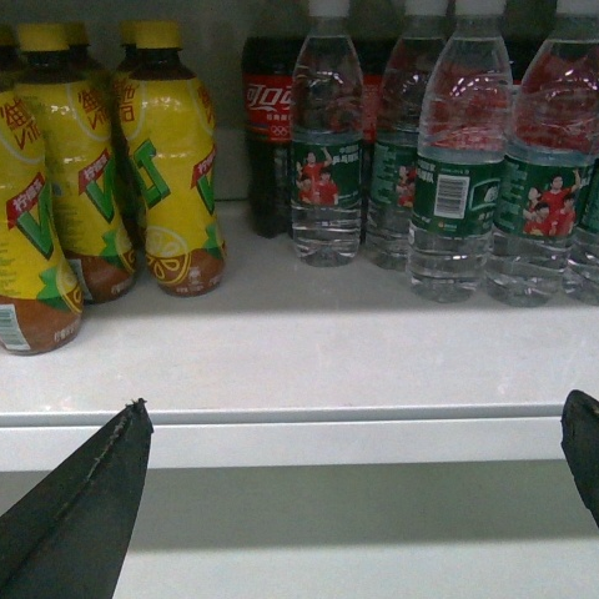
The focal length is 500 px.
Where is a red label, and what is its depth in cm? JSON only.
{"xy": [267, 92], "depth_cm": 43.8}
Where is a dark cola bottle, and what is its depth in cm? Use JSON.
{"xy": [273, 44], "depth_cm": 42.8}
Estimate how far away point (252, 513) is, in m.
0.524
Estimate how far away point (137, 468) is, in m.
0.093
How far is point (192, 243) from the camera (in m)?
0.389
